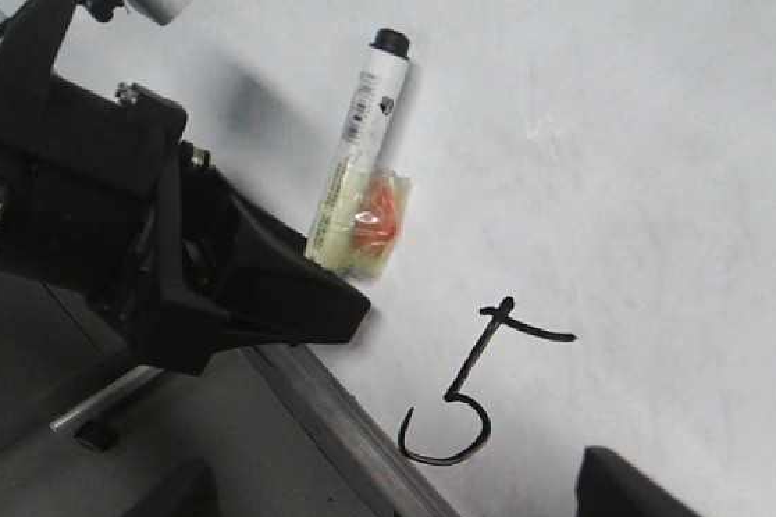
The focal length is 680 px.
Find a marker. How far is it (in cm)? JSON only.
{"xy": [376, 96], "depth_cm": 24.9}
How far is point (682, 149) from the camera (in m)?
0.208
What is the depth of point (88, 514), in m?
1.229
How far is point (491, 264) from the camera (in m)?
0.251
